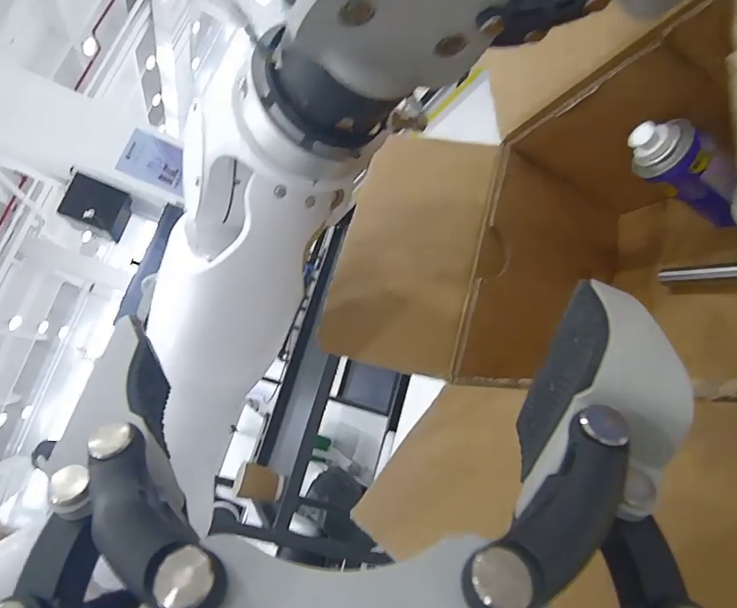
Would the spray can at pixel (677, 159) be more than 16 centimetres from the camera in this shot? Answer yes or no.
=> Yes.
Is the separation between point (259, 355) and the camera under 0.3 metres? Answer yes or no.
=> Yes.
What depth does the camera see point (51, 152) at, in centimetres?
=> 310.3 centimetres.
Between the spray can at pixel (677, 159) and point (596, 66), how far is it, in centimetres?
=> 8.7 centimetres.
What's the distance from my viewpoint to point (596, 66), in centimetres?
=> 28.5 centimetres.
